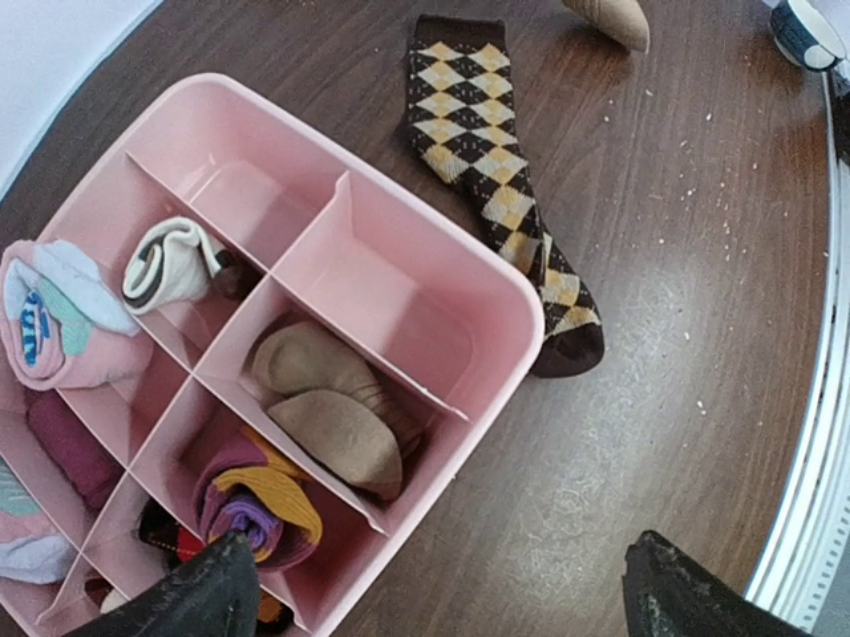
Question: Which has fewer pixel columns between it and the image's left edge: the dark brown argyle sock near (461, 116) or the tan sock near (302, 357)?
Answer: The tan sock

Question: Which edge should a side-to-side scan start from, left or right, if the tan sock near (302, 357) is meant to come after the dark brown argyle sock near (461, 116)?
Answer: Right

